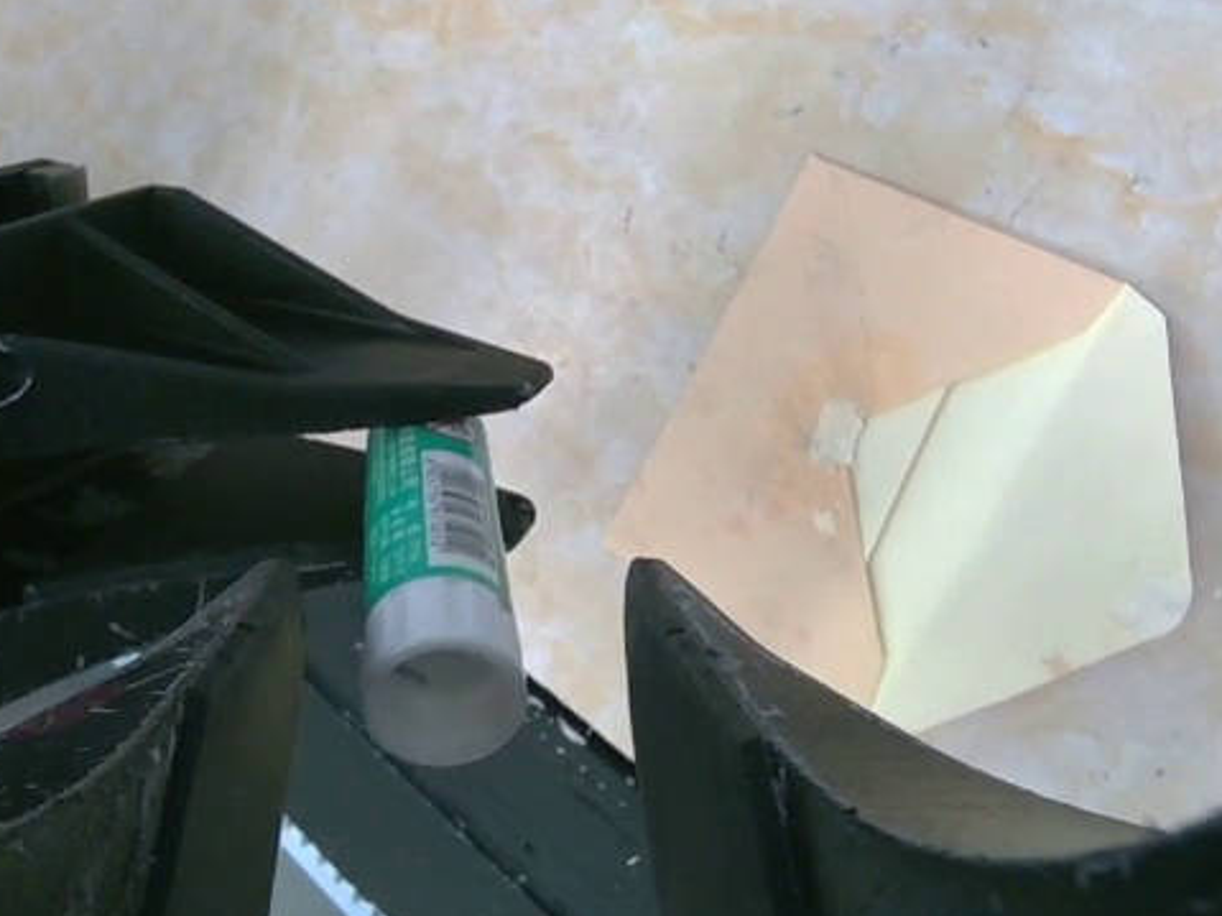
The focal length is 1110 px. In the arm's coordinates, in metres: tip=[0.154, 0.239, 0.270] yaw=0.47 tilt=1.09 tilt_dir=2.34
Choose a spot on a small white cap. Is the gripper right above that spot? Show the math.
Small white cap: at (442, 685)
Spot straight below the gripper: (463, 578)
Offset right in the image ≈ 0.008 m
Offset up in the image ≈ -0.013 m
Image right, in the arm's axes = (cos(yaw), sin(yaw)) = (cos(0.47), sin(0.47)) = (0.892, 0.453)
Image up, in the arm's axes = (-sin(yaw), cos(yaw)) = (-0.453, 0.892)
Move = offset right × image right + offset up × image up = 0.008 × (0.892, 0.453) + (-0.013) × (-0.453, 0.892) = (0.013, -0.008) m
New position = tip + move = (0.154, 0.239) + (0.013, -0.008) = (0.167, 0.231) m
Length of the move = √(0.013² + (-0.008)²) = 0.015 m
Lined up (within 0.02 m)? 0.015 < 0.02, so yes
